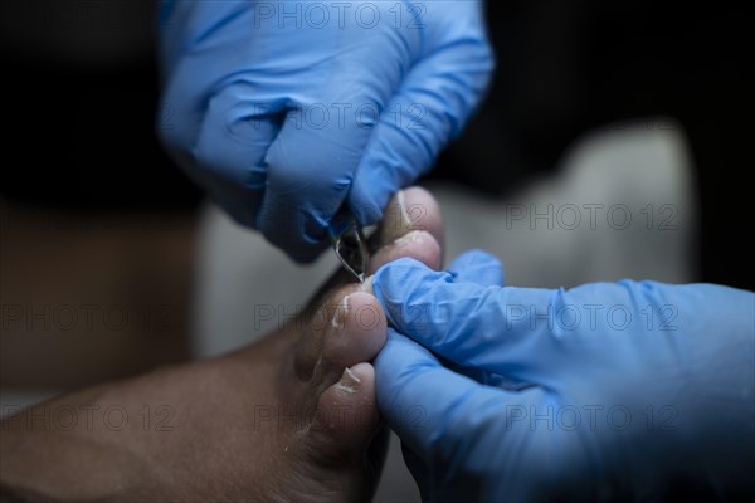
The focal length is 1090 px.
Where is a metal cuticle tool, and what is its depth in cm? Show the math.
Pixel: (350, 243)
Edges: (339, 211), (363, 282)
Size in the image = √((363 − 339)² + (282 − 211)²) = 75 px
True size ≈ 2.4 cm
Distance = focal length × true size ÷ size in the image = 1090 × 2.4 ÷ 75 = 34.9 cm
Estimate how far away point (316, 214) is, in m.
0.341
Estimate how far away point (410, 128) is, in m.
0.348
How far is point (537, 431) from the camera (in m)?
0.280
